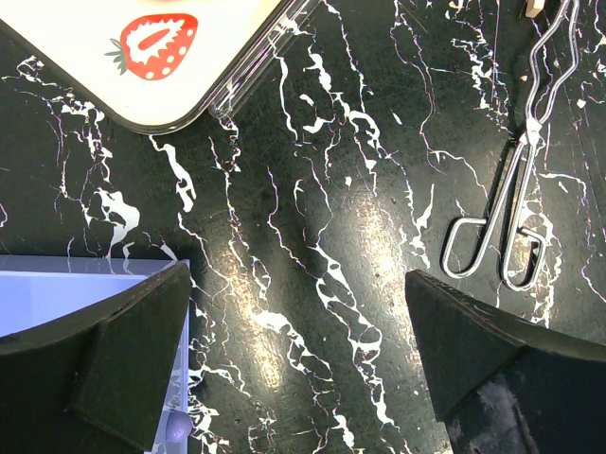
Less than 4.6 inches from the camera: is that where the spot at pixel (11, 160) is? No.
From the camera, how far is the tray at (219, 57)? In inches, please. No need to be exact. 10 inches.
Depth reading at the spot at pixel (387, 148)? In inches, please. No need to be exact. 11 inches.
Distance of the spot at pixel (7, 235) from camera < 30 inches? Yes.
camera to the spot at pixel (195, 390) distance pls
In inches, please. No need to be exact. 11 inches.
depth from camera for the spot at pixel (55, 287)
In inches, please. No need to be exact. 11 inches.
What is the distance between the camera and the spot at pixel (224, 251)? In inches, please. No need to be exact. 11 inches.
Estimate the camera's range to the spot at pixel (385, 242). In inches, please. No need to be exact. 11 inches.
